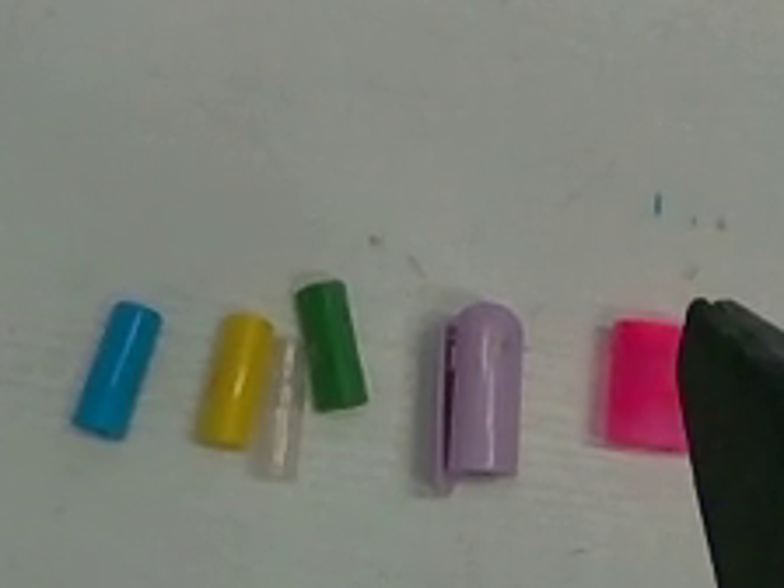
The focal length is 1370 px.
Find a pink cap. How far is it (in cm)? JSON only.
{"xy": [638, 365], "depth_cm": 33.7}
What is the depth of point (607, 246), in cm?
35.6
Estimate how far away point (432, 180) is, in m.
0.35
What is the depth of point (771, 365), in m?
0.12
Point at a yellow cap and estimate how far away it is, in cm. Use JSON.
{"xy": [243, 341], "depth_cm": 32.4}
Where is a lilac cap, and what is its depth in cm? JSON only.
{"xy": [477, 435], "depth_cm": 31.5}
